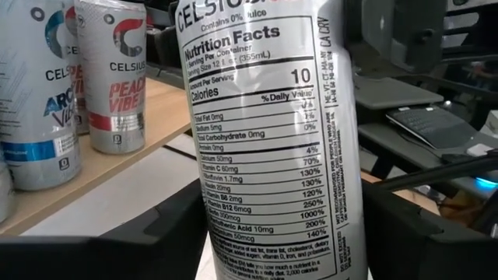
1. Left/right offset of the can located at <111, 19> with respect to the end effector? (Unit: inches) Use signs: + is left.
5.0
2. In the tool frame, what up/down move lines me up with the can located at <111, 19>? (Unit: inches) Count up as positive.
3.2
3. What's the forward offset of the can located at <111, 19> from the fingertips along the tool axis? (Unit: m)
0.135
